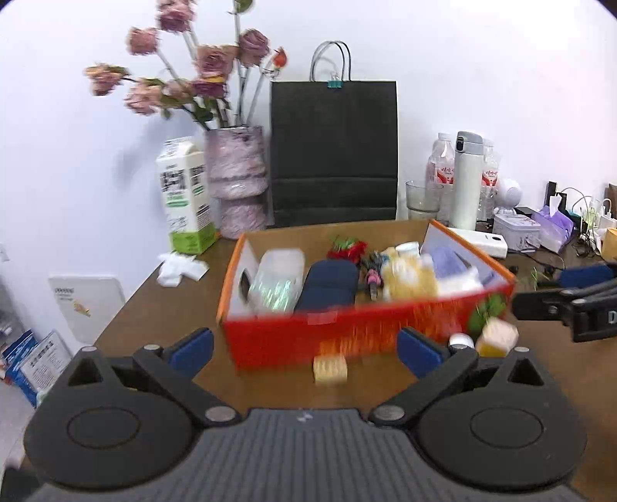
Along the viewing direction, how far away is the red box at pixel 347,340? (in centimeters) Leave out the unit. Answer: 27
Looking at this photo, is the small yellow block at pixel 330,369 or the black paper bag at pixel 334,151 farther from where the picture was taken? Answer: black paper bag
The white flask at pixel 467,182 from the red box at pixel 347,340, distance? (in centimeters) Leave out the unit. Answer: 44
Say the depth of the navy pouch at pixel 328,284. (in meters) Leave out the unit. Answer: 0.36
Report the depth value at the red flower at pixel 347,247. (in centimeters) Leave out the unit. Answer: 42
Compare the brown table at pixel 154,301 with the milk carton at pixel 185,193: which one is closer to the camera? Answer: brown table
